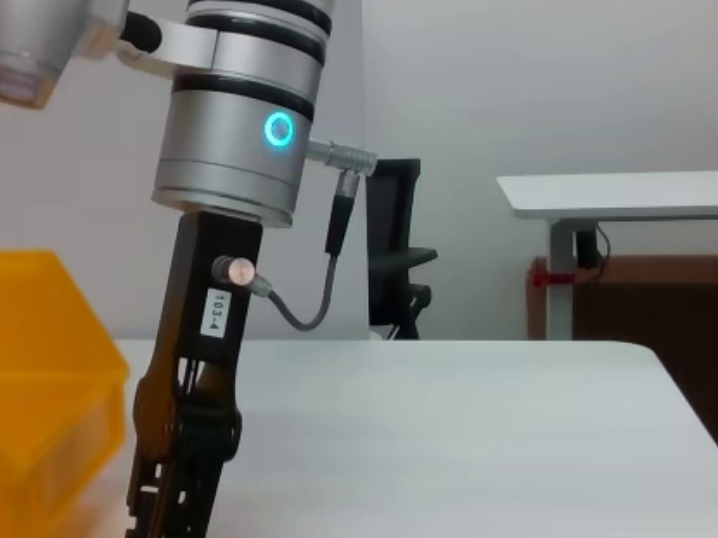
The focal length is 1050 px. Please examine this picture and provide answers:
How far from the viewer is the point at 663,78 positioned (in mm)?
2682

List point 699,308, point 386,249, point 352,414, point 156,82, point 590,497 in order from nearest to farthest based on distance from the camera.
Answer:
point 590,497, point 352,414, point 156,82, point 386,249, point 699,308

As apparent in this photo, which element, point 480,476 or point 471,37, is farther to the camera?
point 471,37

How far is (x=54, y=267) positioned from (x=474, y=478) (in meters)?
0.23

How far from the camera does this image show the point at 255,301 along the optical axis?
2.711 ft

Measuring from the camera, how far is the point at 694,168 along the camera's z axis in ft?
8.92

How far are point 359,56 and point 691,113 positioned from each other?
208.6 centimetres

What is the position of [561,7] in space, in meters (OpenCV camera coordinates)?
(0.496, -0.644, 2.668)

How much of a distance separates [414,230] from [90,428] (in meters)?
2.36

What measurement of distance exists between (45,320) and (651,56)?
2.40 metres

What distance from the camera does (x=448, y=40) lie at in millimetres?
2704

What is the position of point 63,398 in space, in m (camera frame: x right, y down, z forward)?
(-0.142, 0.063, 0.499)

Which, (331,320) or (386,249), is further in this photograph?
(386,249)

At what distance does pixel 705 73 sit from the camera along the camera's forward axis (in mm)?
2675

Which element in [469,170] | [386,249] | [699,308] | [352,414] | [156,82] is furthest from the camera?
[469,170]

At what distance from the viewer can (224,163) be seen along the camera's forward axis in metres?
0.38

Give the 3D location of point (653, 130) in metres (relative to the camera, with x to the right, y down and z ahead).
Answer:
(0.730, -0.345, 2.706)

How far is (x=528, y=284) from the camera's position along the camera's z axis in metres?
2.73

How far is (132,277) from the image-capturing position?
82.8cm

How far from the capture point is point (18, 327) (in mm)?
506

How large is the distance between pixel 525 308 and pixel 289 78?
2.47 meters

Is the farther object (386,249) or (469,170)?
(469,170)

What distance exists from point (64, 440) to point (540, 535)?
210 mm
